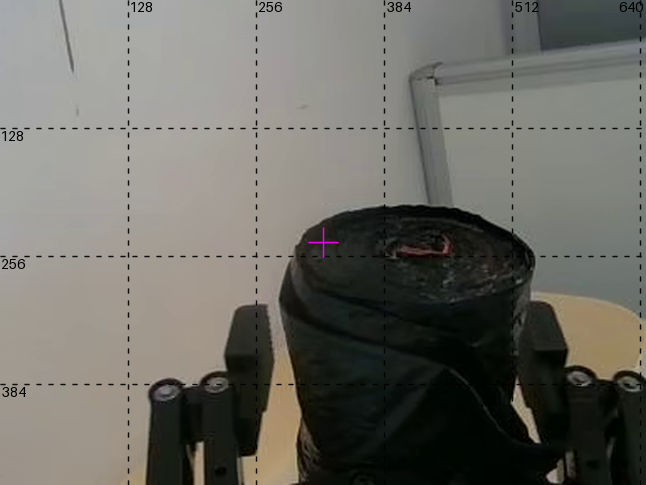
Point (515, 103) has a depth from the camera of seven hundred twenty-three millimetres.
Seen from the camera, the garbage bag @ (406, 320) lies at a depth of one hundred nineteen millimetres.
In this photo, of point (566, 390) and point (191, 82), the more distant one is point (191, 82).
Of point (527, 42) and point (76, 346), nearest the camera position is point (76, 346).
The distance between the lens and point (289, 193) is six hundred thirteen millimetres.
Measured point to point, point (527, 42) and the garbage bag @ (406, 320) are nine hundred thirty-seven millimetres apart.
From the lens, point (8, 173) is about three hundred ninety-nine millimetres away.
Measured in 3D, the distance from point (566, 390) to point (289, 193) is four hundred seventy-eight millimetres.
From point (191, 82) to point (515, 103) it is three hundred eighty-four millimetres.
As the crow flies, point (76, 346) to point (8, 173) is one hundred twenty-two millimetres.
